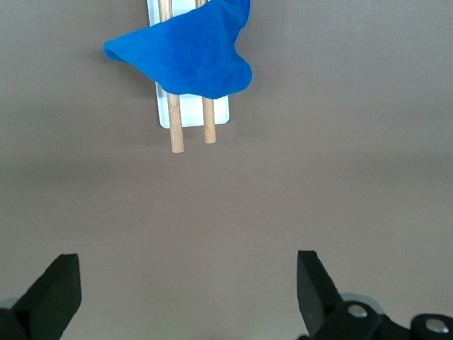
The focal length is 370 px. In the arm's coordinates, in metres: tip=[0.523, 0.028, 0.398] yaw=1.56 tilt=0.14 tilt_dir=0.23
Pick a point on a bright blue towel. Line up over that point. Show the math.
Bright blue towel: pixel (186, 53)
Where the gripper would land: (197, 102)
Offset right in the picture ≈ -0.009 m
Offset up in the picture ≈ 0.079 m
Picture right, in the arm's axes = (cos(yaw), sin(yaw)) = (cos(1.56), sin(1.56)) = (0.011, 1.000)
Picture up, in the arm's axes = (-sin(yaw), cos(yaw)) = (-1.000, 0.011)
Move = offset right × picture right + offset up × picture up = -0.009 × (0.011, 1.000) + 0.079 × (-1.000, 0.011) = (-0.079, -0.008) m
Target = tip + move = (0.523, 0.028) + (-0.079, -0.008) = (0.444, 0.020) m
Length of the move = √((-0.079)² + (-0.008)²) = 0.079 m
Lined up already (within 0.02 m)? 0.079 ≥ 0.02, so no
